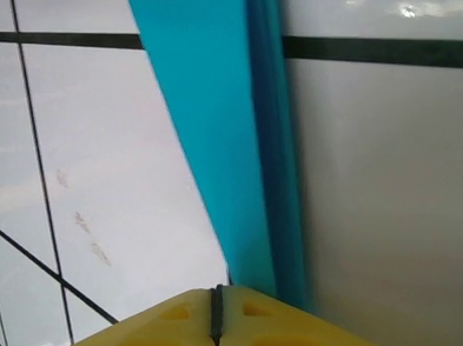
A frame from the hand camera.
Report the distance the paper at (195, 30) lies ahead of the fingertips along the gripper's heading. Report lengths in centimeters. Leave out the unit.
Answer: 2.5
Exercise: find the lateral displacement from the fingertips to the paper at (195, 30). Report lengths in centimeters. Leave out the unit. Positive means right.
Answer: -0.5
